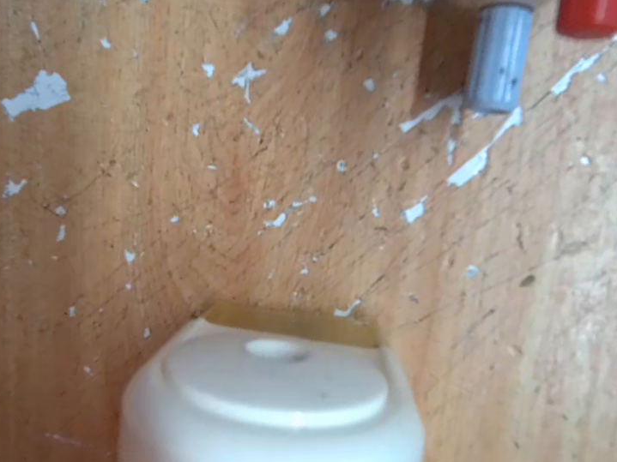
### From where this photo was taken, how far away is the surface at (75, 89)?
That's 153 mm.

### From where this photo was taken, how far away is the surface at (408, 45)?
That's 149 mm.

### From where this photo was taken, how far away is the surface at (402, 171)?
That's 151 mm.

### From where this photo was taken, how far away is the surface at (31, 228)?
That's 155 mm.

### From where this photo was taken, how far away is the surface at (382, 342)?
That's 152 mm.

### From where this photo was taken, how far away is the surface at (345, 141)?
That's 151 mm.

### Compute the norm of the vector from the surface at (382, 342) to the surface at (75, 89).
~103 mm

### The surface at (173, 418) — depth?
Looks like 76 mm.

